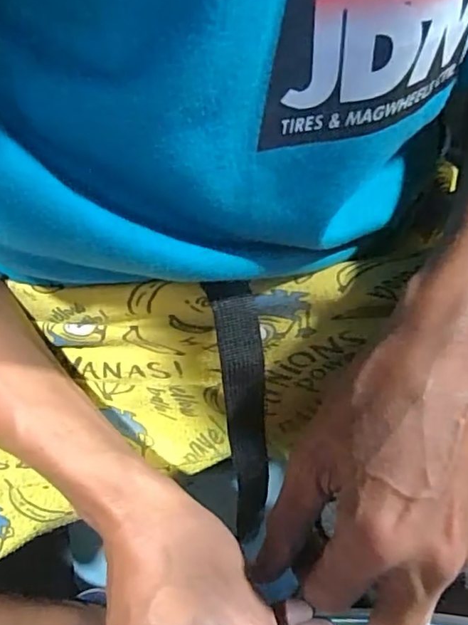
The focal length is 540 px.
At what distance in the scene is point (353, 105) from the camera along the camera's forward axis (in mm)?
209

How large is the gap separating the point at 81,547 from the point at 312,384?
1.130 ft

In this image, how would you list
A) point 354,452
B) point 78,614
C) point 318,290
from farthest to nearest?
1. point 78,614
2. point 318,290
3. point 354,452

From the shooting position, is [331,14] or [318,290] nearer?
[331,14]

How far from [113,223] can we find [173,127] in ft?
0.14

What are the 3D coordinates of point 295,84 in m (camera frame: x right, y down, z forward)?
(0.020, -0.076, 0.203)

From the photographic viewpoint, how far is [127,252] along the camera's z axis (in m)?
0.21

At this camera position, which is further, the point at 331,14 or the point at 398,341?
the point at 398,341

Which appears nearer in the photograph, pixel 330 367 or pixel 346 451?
pixel 346 451

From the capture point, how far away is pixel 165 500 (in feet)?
0.76

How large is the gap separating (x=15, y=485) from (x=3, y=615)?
12.9cm

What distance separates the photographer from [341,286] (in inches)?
10.96

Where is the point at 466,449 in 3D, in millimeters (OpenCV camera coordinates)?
(87, 53, 211)

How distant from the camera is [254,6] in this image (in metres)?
0.17

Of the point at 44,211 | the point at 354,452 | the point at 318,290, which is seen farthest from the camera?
the point at 318,290

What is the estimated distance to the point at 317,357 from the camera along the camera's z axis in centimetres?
28.2

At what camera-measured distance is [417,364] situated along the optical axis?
0.22 meters

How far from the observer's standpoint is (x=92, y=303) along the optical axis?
0.928 ft

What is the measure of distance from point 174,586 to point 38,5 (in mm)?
209

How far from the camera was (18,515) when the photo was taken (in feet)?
0.90

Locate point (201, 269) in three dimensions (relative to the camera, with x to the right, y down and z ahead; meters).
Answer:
(-0.014, -0.017, 0.237)

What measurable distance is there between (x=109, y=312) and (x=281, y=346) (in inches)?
3.62

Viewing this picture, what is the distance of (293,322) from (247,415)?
5.3cm
